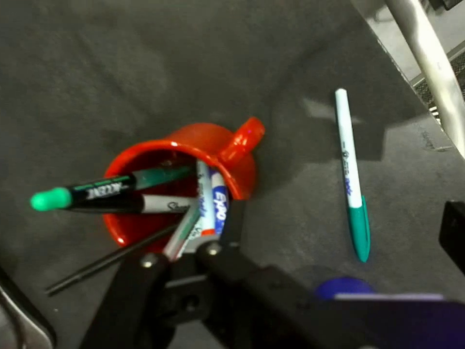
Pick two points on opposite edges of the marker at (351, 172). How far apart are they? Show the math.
Physical span: about 14.7 cm
Edges: (338, 89), (365, 262)
Span in pixels = sqrt((365 - 338)^2 + (262 - 89)^2) = 175 px
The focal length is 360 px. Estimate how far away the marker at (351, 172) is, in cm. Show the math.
Depth = focal length * physical span / span in pixels = 360 * 14.7 / 175 = 30.2 cm
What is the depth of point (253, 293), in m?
0.087
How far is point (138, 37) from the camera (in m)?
0.269
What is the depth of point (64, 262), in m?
0.350
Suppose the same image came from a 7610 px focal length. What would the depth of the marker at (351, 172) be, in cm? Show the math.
Depth = focal length * physical span / span in pixels = 7610 * 14.7 / 175 = 639.2 cm
